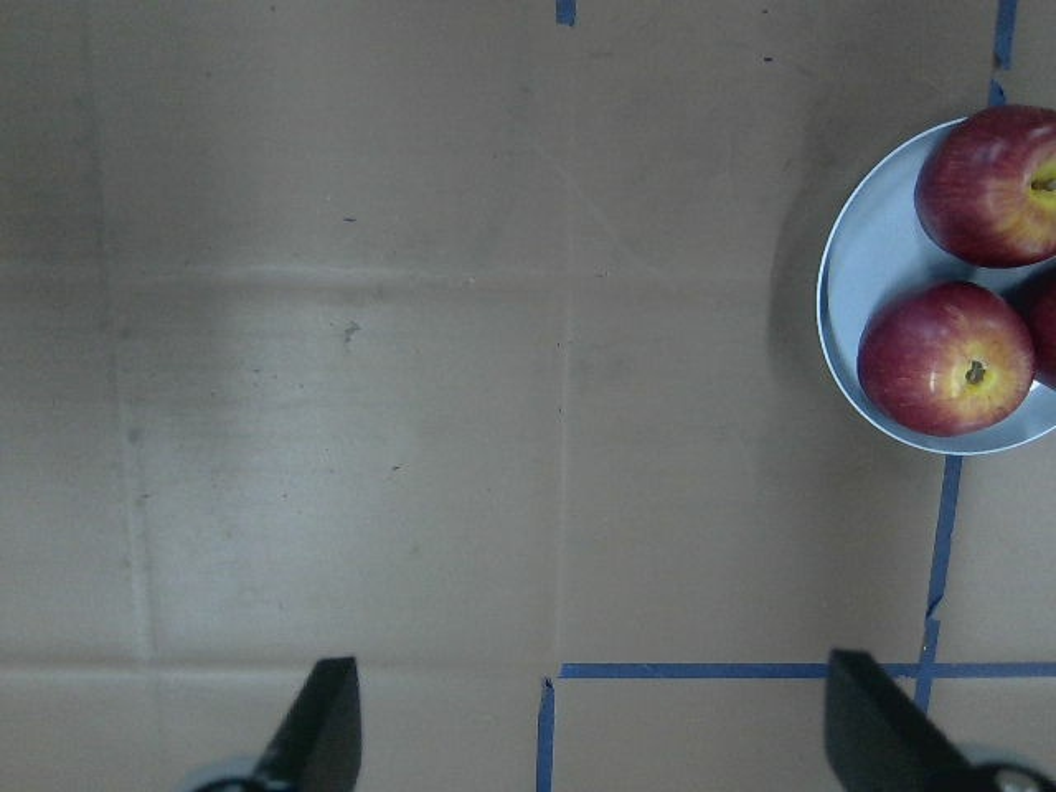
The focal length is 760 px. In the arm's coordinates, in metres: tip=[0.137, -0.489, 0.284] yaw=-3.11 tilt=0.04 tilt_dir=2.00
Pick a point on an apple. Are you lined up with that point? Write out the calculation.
Apple: at (984, 198)
Going straight down, the gripper lands at: (546, 433)
Error right in the image ≈ 0.206 m
Error up in the image ≈ 0.122 m
Image right, in the arm's axes = (cos(yaw), sin(yaw)) = (cos(-3.11), sin(-3.11)) = (-1.000, -0.032)
Image up, in the arm's axes = (-sin(yaw), cos(yaw)) = (0.032, -1.000)
Move = error right × image right + error up × image up = 0.206 × (-1.000, -0.032) + 0.122 × (0.032, -1.000) = (-0.202, -0.129) m
Goal = tip + move = (0.137, -0.489) + (-0.202, -0.129) = (-0.065, -0.618) m
Length of the move = √((-0.202)² + (-0.129)²) = 0.240 m
Lined up (within 0.02 m)? 0.240 ≥ 0.02, so no
